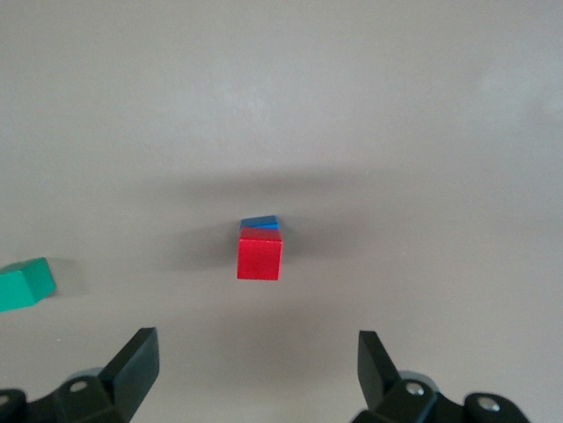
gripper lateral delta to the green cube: 30.9 cm left
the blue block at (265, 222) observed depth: 44.3 cm
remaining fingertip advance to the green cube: 25.7 cm
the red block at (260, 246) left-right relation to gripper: Left
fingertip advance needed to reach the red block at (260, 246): 21.9 cm
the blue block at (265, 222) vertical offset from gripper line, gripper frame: 1.5 cm up
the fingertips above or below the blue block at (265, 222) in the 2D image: Below
